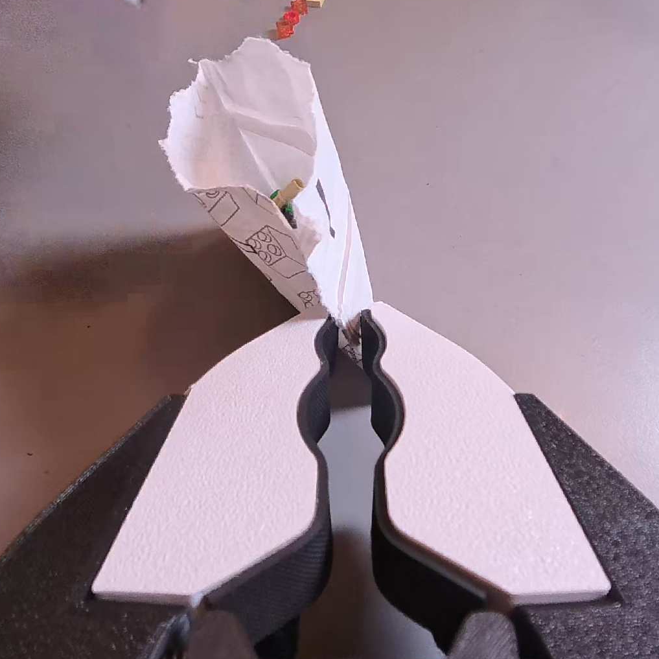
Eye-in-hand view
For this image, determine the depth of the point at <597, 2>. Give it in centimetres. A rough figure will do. About 26 cm.
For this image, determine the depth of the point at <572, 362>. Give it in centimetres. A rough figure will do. About 17 cm.
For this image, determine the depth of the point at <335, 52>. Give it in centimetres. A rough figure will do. About 26 cm.
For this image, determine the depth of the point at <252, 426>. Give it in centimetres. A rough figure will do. About 9 cm.
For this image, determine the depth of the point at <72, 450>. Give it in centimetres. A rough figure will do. About 17 cm.
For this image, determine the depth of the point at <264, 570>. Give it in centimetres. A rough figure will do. About 7 cm.
